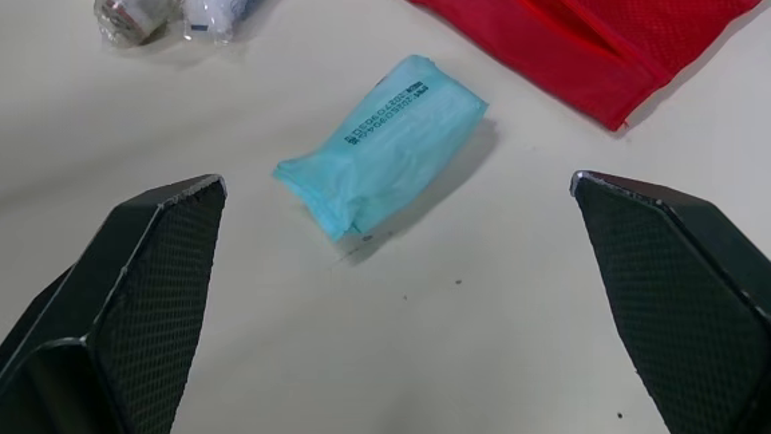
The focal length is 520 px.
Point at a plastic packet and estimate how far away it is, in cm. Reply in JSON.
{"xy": [418, 117], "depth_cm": 20.8}
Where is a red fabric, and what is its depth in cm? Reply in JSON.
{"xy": [590, 6], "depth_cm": 28.8}
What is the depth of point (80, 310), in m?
0.059
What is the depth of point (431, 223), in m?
0.203
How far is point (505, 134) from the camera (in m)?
0.233
